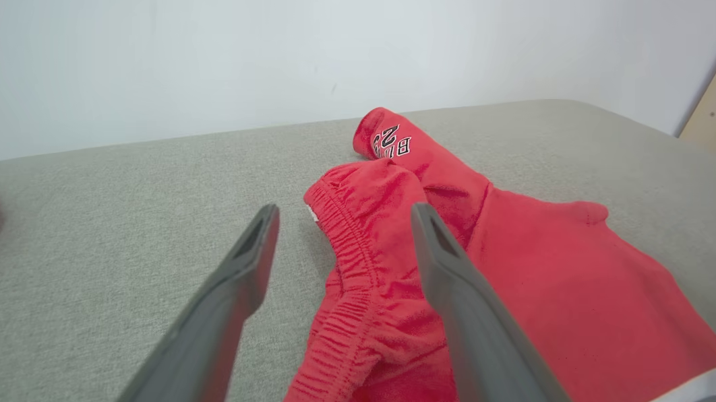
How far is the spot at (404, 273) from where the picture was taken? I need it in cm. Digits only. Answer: 16.9
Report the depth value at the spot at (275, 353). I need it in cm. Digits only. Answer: 17.7
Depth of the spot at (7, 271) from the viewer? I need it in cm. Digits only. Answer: 20.4
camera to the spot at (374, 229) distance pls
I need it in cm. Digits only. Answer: 18.6
